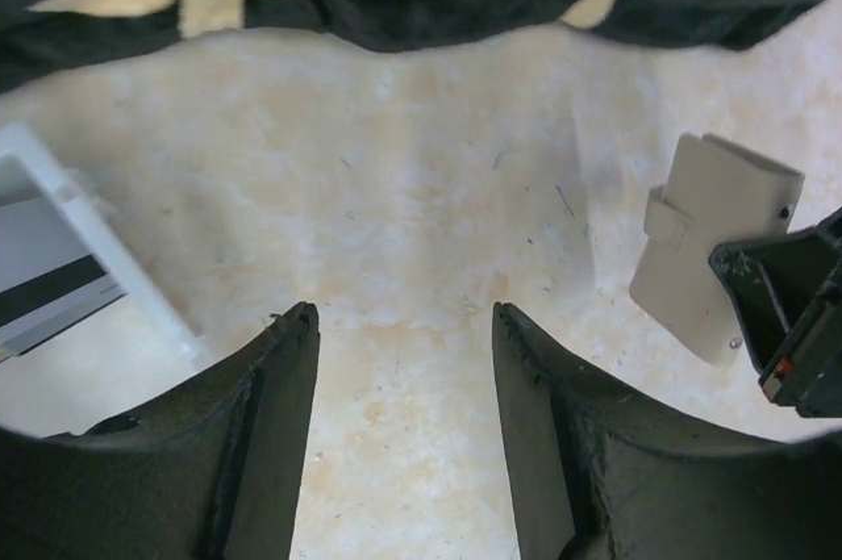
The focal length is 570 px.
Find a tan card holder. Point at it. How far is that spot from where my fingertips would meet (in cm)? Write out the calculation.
Where the fingertips would meet: at (404, 318), depth: about 14.9 cm
Tan card holder: at (725, 201), depth: about 27.7 cm
Ahead = object depth - fingertip depth = 27.7 - 14.9 = 12.8 cm
Right of the fingertips: about 15.7 cm
Down from the fingertips: about -4.0 cm
Straight-line distance = sqrt(ahead^2 + right^2 + down^2) = sqrt(12.8^2 + 15.7^2 + (-4.0)^2) = 20.6 cm
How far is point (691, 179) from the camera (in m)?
0.296
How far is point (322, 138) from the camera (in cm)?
34.2
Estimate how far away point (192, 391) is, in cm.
8.8
